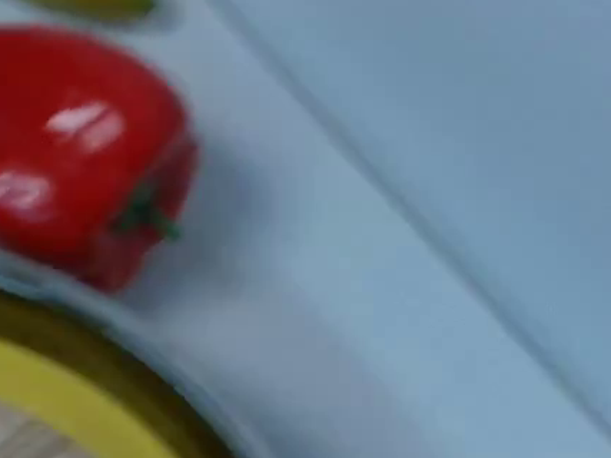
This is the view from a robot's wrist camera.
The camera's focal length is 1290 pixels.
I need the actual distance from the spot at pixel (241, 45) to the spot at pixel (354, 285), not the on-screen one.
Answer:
9.6 centimetres
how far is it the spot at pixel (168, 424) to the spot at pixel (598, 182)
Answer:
19.1 centimetres
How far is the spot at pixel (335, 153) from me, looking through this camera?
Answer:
46.5 centimetres
